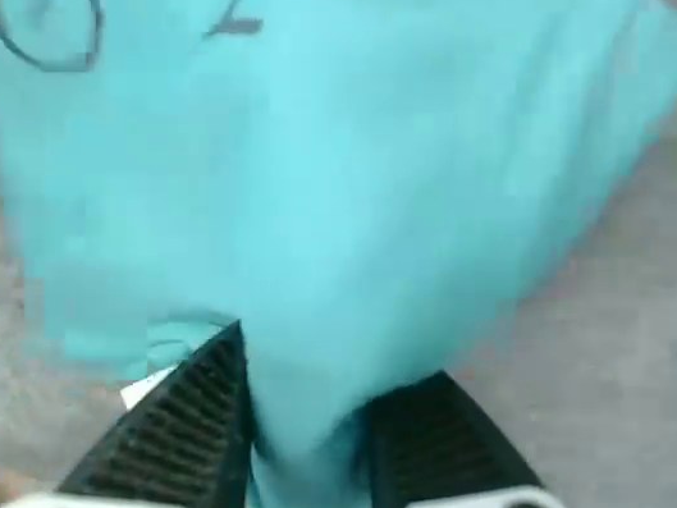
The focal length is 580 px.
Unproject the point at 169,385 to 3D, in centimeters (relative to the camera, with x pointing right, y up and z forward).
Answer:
(-2.9, -2.3, 10.2)

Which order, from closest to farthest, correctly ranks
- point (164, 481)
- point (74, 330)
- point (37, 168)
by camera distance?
1. point (164, 481)
2. point (37, 168)
3. point (74, 330)

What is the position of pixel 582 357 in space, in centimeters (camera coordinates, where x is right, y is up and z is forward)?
(7.9, -3.4, 18.8)

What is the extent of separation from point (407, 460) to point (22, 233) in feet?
0.468

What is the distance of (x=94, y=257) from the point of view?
0.174 metres

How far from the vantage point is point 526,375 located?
0.193 m

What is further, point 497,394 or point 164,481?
point 497,394

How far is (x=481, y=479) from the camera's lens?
0.085 metres

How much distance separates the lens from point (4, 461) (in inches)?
8.72

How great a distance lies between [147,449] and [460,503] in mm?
47

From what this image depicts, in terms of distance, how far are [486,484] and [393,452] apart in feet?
0.049

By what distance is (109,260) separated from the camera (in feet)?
0.569

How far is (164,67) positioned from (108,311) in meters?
0.078

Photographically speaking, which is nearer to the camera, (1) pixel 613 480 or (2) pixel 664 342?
(2) pixel 664 342

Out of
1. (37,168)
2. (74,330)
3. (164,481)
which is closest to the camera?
(164,481)

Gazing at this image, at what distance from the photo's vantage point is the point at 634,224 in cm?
16.8

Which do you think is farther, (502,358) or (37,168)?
(502,358)

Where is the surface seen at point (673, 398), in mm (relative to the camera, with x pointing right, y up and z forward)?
(111, -48, 192)

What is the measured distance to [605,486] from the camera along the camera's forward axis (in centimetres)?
21.0

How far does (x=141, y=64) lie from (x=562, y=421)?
173mm

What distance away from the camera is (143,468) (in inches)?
3.37

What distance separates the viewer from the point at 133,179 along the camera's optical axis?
0.164 metres

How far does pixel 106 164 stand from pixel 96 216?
0.016m
